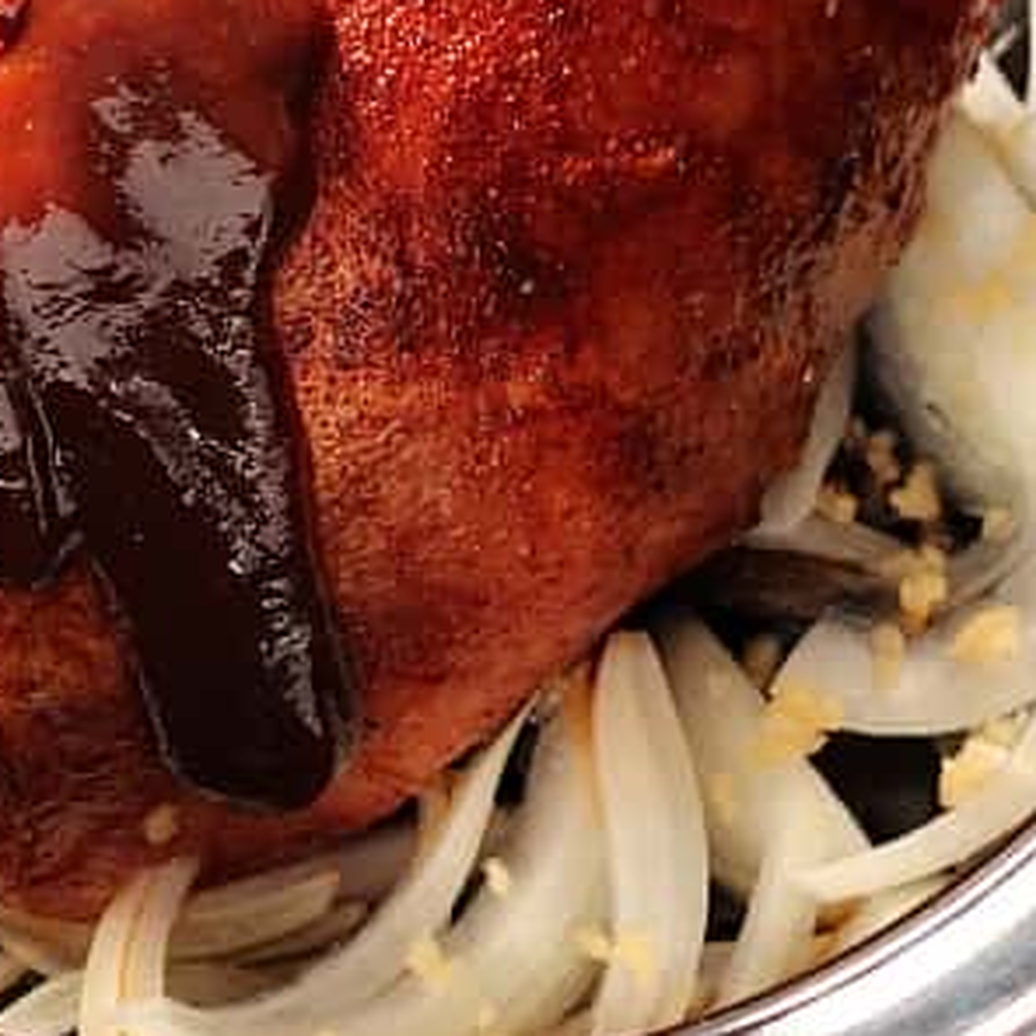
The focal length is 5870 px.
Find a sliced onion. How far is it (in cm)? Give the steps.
Position in the image: (992, 453)
Opposite edges: (957, 729), (985, 145)
Size in pixels = √((985 − 957)² + (729 − 145)²) = 585 px
Physical size ≈ 5.8 cm
Distance = focal length × physical size / size in pixels = 5870 × 5.8 / 585 = 58.2 cm
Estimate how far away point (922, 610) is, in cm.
57.4
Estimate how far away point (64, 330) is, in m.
0.519
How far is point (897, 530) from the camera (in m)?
0.583
